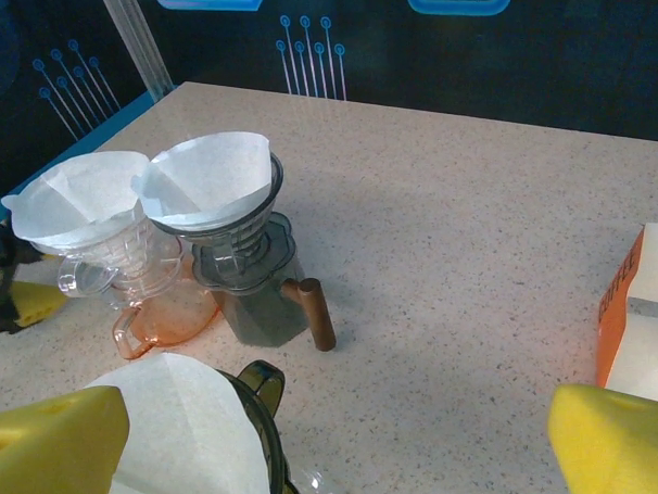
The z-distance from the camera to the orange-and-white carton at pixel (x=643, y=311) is 15.1 inches.
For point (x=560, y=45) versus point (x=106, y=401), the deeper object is point (x=560, y=45).
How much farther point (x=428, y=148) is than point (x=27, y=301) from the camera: 6.1 inches.
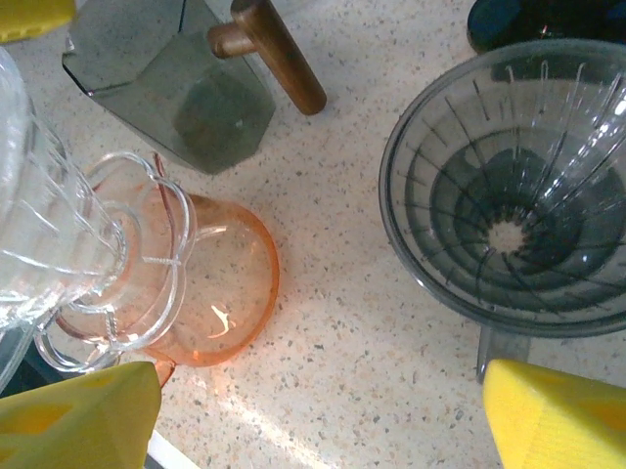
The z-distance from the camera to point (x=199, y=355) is 9.4 inches.
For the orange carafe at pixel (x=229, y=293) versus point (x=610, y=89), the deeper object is the orange carafe at pixel (x=229, y=293).
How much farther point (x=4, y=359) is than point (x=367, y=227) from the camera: 1.8 inches.
